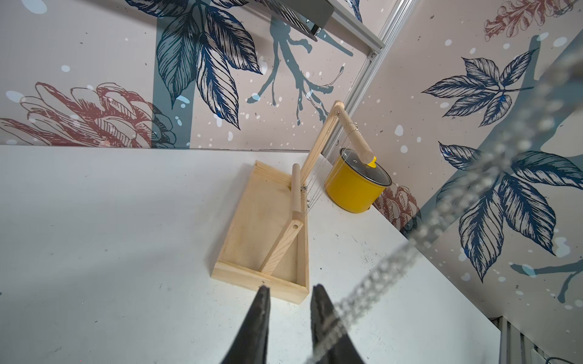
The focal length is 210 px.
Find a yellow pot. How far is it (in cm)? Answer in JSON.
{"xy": [355, 183], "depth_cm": 56.2}
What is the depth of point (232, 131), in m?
0.62
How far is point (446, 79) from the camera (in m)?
0.58
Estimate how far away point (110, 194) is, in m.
0.34
